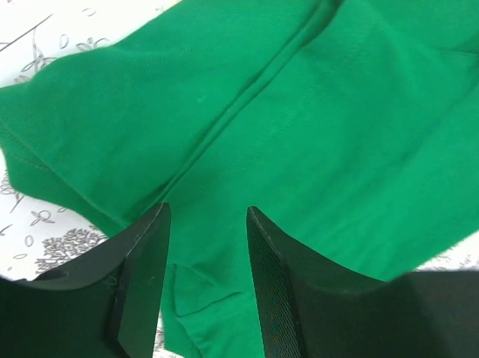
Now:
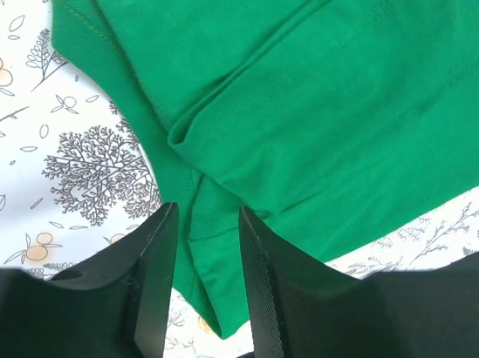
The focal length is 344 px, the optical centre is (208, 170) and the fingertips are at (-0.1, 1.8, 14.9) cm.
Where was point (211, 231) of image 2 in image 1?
[196, 306]
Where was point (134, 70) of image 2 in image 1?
[81, 195]
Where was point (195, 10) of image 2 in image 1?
[123, 134]
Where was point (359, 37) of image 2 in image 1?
[301, 115]
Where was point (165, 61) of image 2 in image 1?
[107, 182]
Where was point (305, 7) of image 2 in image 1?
[236, 101]
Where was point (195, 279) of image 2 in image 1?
[192, 346]
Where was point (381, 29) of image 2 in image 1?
[326, 102]
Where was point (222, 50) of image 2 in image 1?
[158, 160]
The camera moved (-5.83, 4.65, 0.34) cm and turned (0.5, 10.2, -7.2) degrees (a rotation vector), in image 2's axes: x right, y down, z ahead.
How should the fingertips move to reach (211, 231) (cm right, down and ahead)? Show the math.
Match in image 1: (196, 306)
Lens distortion: small
With the camera's turn undone = (196, 306) rotated by (-0.5, -10.2, 7.2) degrees = (116, 307)
Shift in x = 116 - 211 = -95 px
Pixels from centre = 116 - 208 = -92 px
Depth = (focal length * move right - pixels from centre * move ahead) / shift = (344 * (-5.83) - (-92) * 0.34) / (-95) = (-2005.52 - (-31.28)) / (-95) = -1974.24 / (-95) = 20.8 cm
Right of the camera = (x - centre x) * depth / focal length = (211 - 208) * 20.8 / 344 = 0.2 cm
Down from the camera = (y - centre y) * depth / focal length = (231 - 170) * 20.8 / 344 = 3.7 cm
Offset = (right, down, depth) - fingertips = (0.2, 3.7, 20.8) - (-0.1, 1.8, 14.9) = (0.3, 1.9, 5.9) cm
If I closed now, would that point be between the fingertips? no
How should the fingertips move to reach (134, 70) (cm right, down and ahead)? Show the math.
Match in image 1: (81, 195)
Lens distortion: small
With the camera's turn undone = (81, 195) rotated by (-0.5, -10.2, 7.2) degrees = (3, 179)
Shift in x = 3 - 134 = -131 px
Pixels from centre = 3 - 208 = -205 px
Depth = (focal length * move right - pixels from centre * move ahead) / shift = (344 * (-5.83) - (-205) * 0.34) / (-131) = (-2005.52 - (-69.7)) / (-131) = -1935.82 / (-131) = 14.8 cm
Right of the camera = (x - centre x) * depth / focal length = (134 - 208) * 14.8 / 344 = -3.2 cm
Down from the camera = (y - centre y) * depth / focal length = (70 - 170) * 14.8 / 344 = -4.3 cm
Offset = (right, down, depth) - fingertips = (-3.2, -4.3, 14.8) - (-0.1, 1.8, 14.9) = (-3.1, -6.1, -0.1) cm
If I closed now, would that point be between the fingertips? no
